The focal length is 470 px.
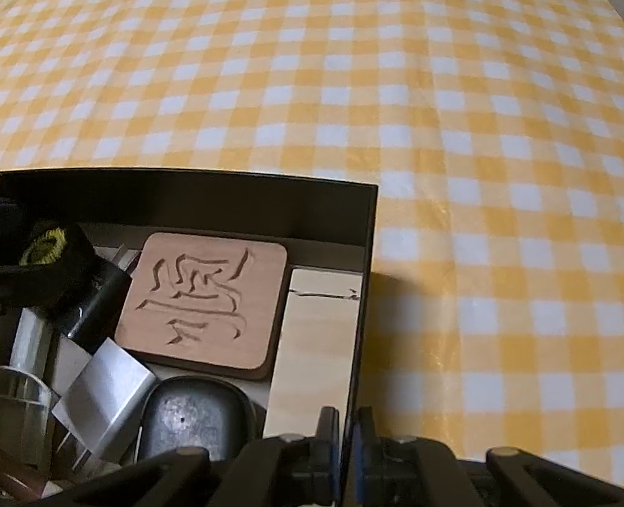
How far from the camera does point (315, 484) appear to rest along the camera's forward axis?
8.7cm

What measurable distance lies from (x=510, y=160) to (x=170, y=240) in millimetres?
207

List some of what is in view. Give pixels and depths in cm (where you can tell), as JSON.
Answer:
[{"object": "yellow checked cloth", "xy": [465, 116], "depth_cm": 29.3}, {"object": "yellow ring", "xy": [46, 245]}, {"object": "black box", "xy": [189, 195], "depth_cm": 20.7}, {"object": "pale board", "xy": [317, 342], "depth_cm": 20.2}, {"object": "dark oval case", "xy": [191, 419], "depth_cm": 17.6}, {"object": "clear glass", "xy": [4, 412]}]

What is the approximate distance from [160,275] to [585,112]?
313 mm

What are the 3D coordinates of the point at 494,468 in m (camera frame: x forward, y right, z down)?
(0.080, 0.035, 0.042)

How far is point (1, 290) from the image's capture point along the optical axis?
15.6 cm

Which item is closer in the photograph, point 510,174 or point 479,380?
point 479,380

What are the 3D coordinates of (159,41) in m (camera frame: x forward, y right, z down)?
(0.368, -0.136, -0.188)

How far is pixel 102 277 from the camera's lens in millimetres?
220

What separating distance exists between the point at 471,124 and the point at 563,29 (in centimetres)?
19.6

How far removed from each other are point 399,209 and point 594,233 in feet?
0.398

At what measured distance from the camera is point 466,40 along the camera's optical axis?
334 mm

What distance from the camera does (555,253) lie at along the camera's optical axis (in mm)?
239

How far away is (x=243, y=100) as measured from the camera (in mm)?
314

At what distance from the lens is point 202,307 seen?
0.210m

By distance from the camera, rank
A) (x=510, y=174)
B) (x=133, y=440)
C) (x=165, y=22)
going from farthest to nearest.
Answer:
(x=165, y=22), (x=510, y=174), (x=133, y=440)

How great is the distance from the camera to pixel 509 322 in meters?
0.220

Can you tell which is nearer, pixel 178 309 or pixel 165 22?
pixel 178 309
